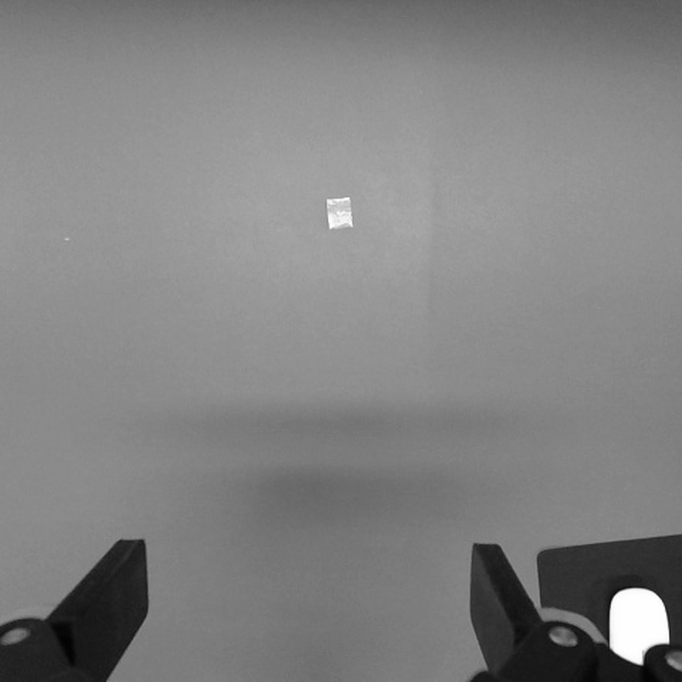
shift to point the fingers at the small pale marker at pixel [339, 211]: 0.003 m right, 0.162 m up
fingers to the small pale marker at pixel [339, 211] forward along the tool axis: 0.401 m
